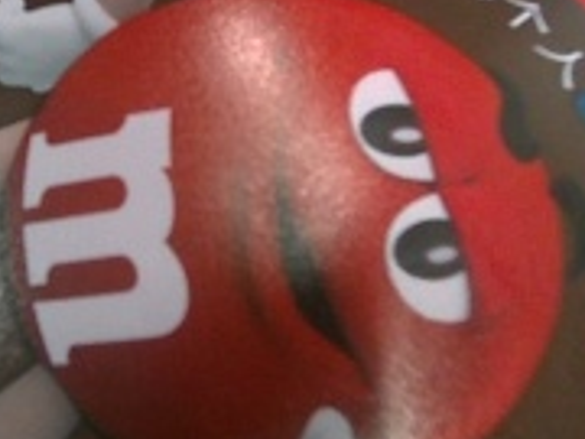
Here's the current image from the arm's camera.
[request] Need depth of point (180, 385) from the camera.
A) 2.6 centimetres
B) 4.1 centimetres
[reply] B)
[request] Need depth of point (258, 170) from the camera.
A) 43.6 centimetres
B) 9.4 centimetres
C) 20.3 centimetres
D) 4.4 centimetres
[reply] D)
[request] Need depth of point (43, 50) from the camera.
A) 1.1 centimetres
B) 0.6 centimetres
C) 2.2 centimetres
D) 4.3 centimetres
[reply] D)
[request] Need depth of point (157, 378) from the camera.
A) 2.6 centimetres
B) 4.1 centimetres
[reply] B)
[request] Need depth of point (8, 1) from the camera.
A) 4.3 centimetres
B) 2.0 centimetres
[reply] A)
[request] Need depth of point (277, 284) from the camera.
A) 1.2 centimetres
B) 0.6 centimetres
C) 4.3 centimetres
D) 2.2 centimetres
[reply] C)
